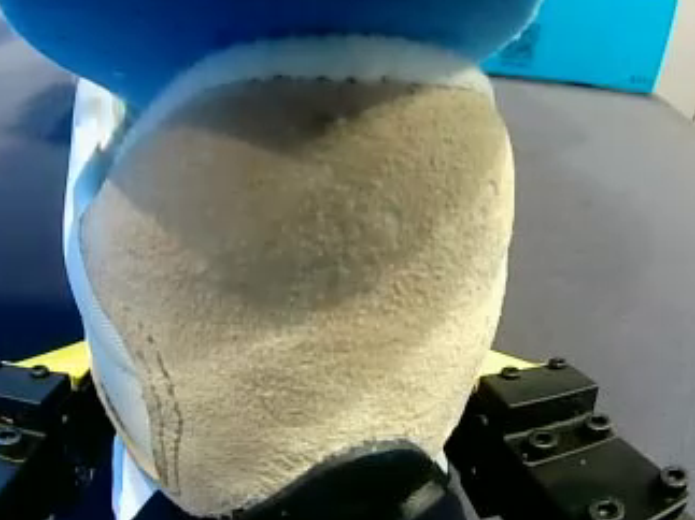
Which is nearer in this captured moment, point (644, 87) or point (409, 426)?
point (409, 426)

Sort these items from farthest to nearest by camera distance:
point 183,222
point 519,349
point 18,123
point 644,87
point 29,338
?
point 644,87, point 18,123, point 519,349, point 29,338, point 183,222

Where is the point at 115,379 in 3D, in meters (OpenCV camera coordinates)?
(-0.035, 0.020, 0.064)

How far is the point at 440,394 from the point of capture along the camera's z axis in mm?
71

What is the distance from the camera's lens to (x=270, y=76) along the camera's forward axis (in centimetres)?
5.1

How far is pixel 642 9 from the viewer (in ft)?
1.283

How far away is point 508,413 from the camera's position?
78 millimetres

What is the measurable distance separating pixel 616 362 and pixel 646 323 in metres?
0.037

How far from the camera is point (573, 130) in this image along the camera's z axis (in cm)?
34.2

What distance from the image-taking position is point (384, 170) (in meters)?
0.057

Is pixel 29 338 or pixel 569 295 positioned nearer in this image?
pixel 29 338

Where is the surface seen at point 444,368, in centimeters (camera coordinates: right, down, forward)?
(1.6, 1.8, 7.1)

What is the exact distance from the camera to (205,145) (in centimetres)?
5.2

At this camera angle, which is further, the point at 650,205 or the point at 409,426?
the point at 650,205

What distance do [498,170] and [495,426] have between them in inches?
1.90

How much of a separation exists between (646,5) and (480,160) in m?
0.543

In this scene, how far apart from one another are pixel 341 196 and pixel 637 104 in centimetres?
54.9

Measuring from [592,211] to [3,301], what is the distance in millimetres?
309

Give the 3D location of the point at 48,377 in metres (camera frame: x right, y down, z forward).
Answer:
(-0.055, 0.025, 0.071)

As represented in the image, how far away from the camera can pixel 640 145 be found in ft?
1.139

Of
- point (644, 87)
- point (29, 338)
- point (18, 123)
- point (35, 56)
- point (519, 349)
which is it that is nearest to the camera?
point (29, 338)

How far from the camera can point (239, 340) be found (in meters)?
0.059

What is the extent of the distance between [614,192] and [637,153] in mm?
99
